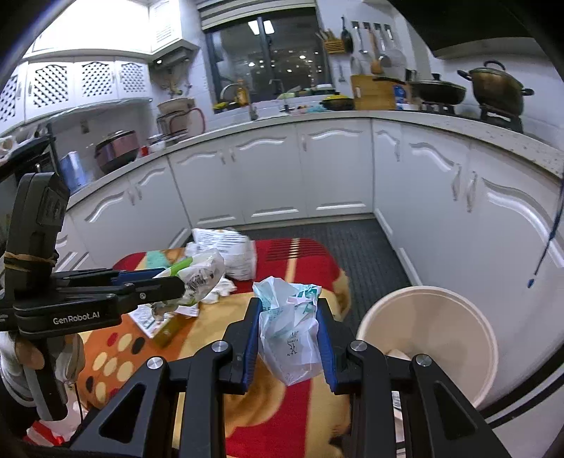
greater camera distance (the bin @ (x=430, y=314), the wrapper @ (x=201, y=273)): the bin
Distance (the wrapper @ (x=201, y=273), the bin @ (x=430, y=314)): 438 millimetres
the dark floor @ (x=353, y=243) ↔ the surface at (x=281, y=121) distance: 853 millimetres
